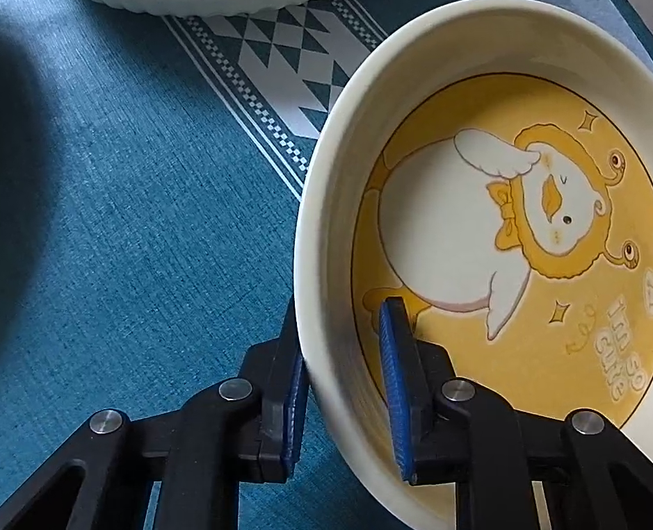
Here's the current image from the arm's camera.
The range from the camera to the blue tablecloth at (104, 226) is 123 millimeters.
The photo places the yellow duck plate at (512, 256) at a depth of 136 millimeters.
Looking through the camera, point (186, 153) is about 131 millimeters away.
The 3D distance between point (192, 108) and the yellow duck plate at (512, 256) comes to 120 millimeters.
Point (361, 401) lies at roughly 107 millimeters from the camera.
